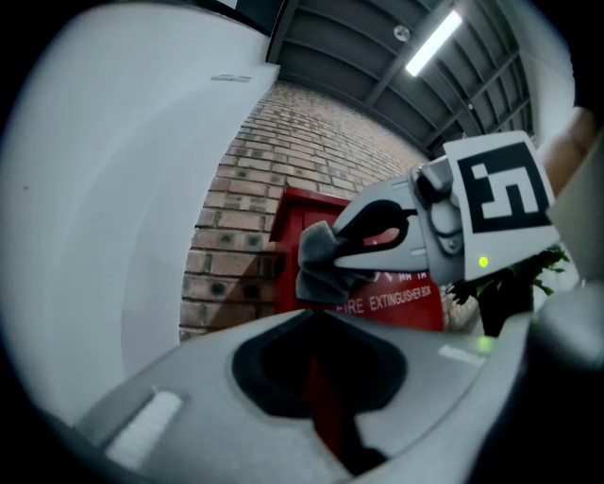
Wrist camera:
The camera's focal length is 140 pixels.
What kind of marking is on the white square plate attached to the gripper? A black and white blocky marker pattern
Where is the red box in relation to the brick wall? The red box is next to the brick wall, in front of it.
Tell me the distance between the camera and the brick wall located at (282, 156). ~51.8cm.
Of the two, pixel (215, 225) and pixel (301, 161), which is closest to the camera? Pixel (215, 225).
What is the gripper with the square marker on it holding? A bunched grey cloth
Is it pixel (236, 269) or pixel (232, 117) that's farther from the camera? Pixel (232, 117).
